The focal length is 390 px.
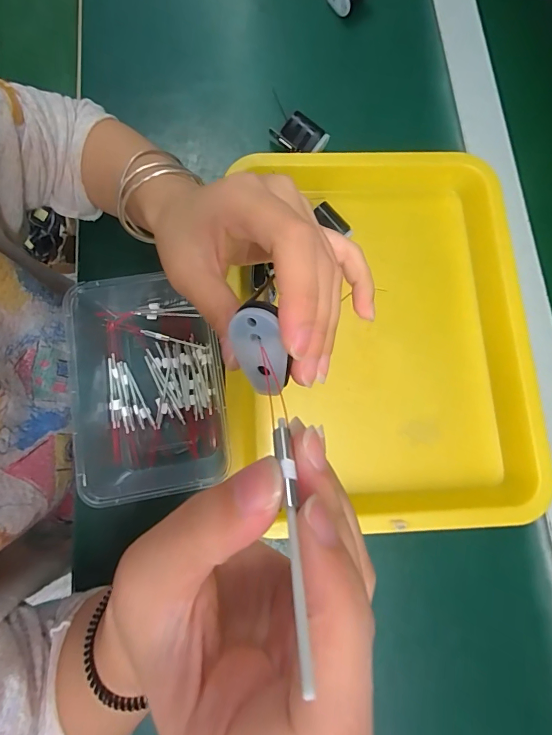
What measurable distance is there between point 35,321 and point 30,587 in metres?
0.184

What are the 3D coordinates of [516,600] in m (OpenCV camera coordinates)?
(0.195, 0.185, 0.351)

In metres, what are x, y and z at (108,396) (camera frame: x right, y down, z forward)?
(-0.142, 0.021, 0.331)

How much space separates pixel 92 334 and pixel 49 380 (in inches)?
2.01

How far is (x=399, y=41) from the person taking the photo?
0.398 metres

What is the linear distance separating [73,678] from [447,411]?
32.8 centimetres

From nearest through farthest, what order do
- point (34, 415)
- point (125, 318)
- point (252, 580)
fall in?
point (252, 580) → point (34, 415) → point (125, 318)

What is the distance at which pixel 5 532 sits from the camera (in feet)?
0.818

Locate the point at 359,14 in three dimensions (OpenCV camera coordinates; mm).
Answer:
(92, -395, 398)

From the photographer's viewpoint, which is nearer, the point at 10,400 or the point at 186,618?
the point at 186,618

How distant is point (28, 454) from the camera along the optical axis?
29.0 cm

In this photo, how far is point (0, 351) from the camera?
0.883ft

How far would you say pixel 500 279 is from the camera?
1.176ft

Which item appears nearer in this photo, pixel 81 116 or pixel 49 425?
pixel 81 116

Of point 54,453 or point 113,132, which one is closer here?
point 113,132

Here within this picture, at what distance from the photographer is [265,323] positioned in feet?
0.441

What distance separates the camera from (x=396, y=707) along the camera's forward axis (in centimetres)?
33.7

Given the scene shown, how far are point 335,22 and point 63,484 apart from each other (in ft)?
1.787

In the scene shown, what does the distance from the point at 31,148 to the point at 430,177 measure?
0.336m

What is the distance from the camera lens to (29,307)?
0.290 meters

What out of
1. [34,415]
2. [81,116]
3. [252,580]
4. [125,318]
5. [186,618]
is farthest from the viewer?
[125,318]

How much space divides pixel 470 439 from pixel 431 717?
0.693 ft

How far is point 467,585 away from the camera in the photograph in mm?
353
